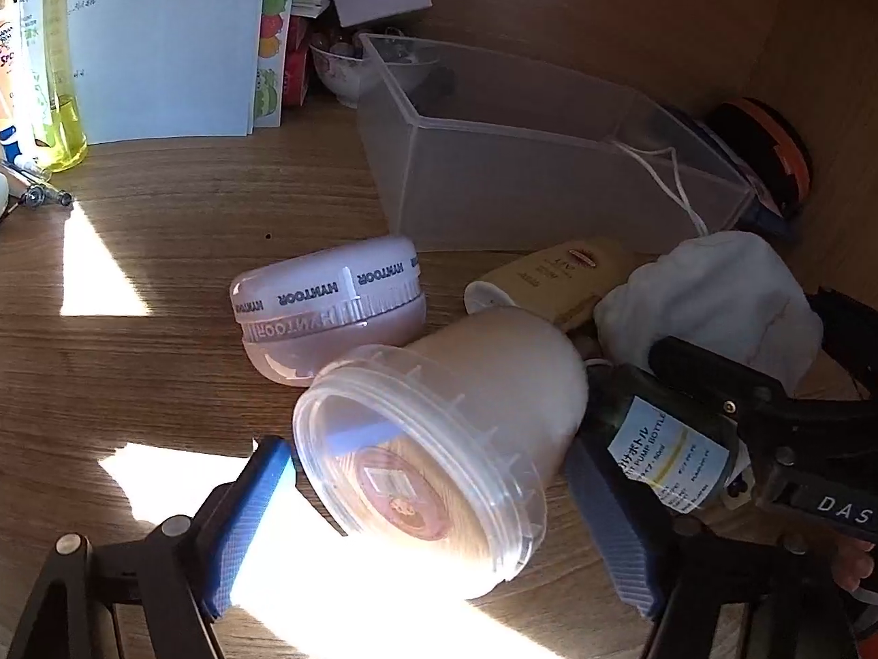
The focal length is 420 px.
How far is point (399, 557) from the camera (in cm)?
10.9
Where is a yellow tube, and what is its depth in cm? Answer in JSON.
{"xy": [556, 275], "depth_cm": 17.9}
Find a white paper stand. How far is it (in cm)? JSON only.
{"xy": [167, 47], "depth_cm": 18.8}
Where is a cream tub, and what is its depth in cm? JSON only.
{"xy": [453, 408], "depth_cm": 7.9}
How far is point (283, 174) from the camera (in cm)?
22.9
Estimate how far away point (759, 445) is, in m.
0.10
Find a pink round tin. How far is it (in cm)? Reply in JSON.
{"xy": [331, 306], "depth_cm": 10.9}
